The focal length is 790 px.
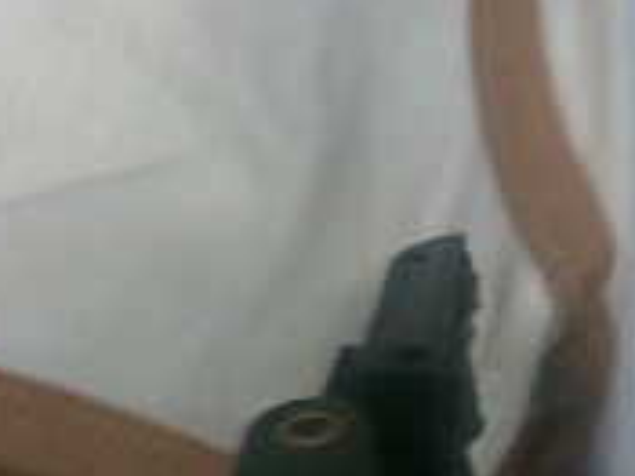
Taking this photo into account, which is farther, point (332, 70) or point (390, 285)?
point (332, 70)

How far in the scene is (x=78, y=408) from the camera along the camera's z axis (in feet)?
0.350

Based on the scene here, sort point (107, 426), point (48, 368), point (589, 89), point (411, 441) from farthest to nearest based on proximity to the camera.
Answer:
point (589, 89), point (48, 368), point (107, 426), point (411, 441)

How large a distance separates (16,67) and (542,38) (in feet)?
0.304

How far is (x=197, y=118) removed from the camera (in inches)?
5.61

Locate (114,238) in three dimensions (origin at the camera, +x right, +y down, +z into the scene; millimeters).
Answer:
(-30, 0, 131)

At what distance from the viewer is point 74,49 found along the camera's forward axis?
0.151 m

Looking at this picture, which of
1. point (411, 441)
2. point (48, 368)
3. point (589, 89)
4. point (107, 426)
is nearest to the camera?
point (411, 441)

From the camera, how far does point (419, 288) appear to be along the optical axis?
91mm

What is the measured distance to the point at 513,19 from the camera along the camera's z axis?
0.486 feet

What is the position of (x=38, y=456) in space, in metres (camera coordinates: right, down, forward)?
(-0.030, 0.024, 0.094)

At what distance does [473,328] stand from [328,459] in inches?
2.20

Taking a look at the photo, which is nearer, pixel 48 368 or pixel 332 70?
pixel 48 368

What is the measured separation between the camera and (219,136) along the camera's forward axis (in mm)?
141

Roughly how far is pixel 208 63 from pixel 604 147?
0.072m

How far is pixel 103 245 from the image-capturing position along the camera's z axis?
131 mm

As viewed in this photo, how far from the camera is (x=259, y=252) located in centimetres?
12.9

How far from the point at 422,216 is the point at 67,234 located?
55 millimetres

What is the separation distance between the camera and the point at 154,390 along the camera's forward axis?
119 millimetres

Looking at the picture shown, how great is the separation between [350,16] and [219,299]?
62 mm

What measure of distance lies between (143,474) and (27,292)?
45mm

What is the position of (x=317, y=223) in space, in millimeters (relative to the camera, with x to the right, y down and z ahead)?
(1, -2, 131)
